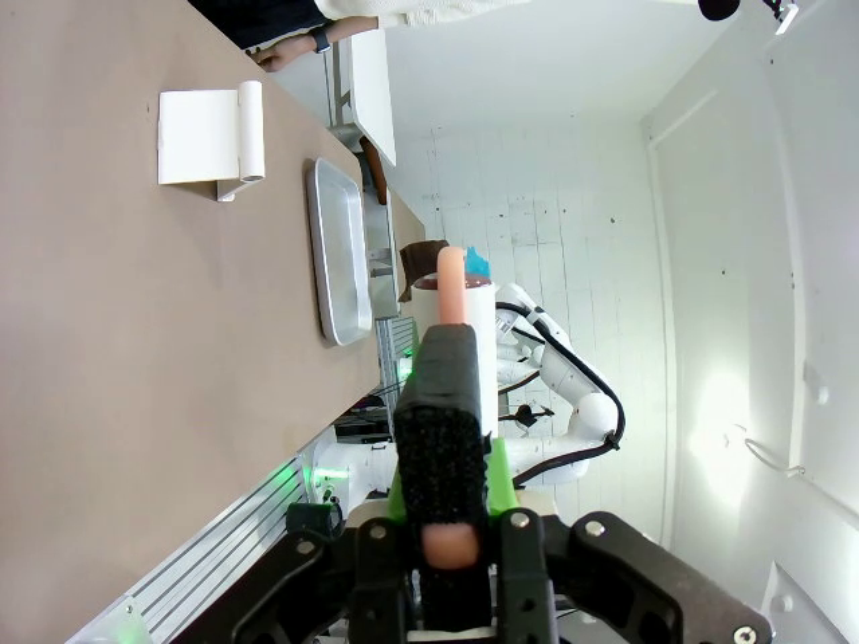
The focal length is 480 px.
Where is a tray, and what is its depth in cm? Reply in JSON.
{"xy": [336, 208], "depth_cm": 99.8}
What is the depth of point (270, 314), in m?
0.66
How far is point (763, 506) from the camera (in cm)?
228.6
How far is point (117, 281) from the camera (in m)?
0.35
